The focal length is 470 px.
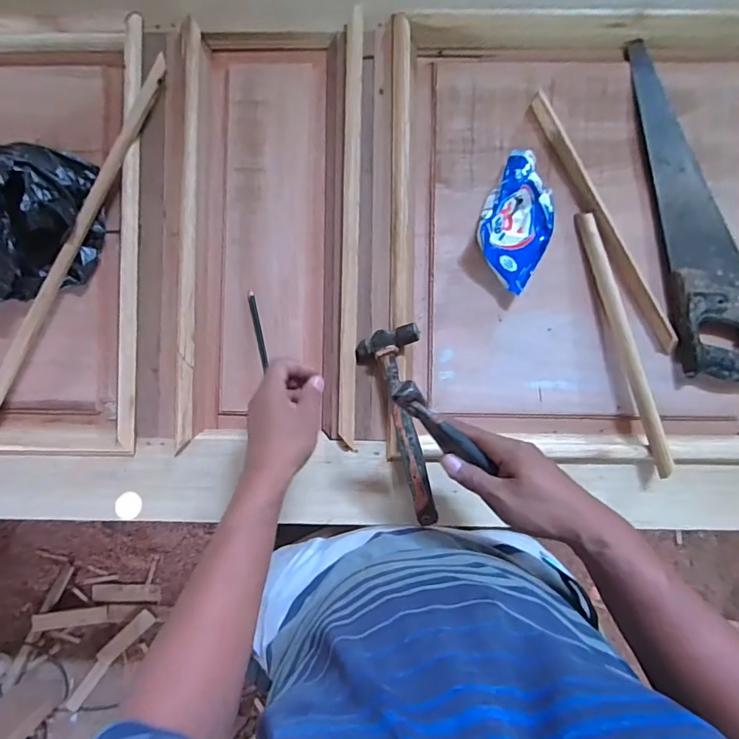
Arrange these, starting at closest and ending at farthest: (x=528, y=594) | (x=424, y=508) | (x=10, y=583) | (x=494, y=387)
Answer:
(x=528, y=594) → (x=424, y=508) → (x=494, y=387) → (x=10, y=583)

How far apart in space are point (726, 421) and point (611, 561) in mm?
415

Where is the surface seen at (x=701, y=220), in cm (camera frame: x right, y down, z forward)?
(43.8, -19.5, 69.4)

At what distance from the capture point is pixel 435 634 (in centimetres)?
32.5

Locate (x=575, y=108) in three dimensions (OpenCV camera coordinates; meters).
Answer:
(0.274, -0.351, 0.699)

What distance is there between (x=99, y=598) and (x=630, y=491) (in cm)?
149.6

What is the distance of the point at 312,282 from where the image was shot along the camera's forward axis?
0.660 metres

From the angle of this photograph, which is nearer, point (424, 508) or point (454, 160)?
point (424, 508)

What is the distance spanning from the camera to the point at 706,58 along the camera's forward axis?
0.736 m

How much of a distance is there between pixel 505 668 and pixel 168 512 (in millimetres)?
475

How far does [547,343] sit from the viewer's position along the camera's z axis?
0.665 m

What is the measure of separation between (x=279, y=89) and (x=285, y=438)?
1.630ft

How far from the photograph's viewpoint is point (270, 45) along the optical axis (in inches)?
27.31

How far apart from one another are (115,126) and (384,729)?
29.59 inches

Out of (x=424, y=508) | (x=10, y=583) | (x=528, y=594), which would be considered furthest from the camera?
(x=10, y=583)

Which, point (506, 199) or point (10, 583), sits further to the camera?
point (10, 583)

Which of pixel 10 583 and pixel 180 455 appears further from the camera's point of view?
pixel 10 583

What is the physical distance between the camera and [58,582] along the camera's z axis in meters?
1.346

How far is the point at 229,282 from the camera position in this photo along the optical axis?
64.1cm

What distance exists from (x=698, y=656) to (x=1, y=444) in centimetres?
78.7

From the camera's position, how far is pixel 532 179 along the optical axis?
65.4cm

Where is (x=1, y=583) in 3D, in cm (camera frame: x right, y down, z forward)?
(-116.3, 67.6, 135.5)

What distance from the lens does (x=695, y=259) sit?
675mm
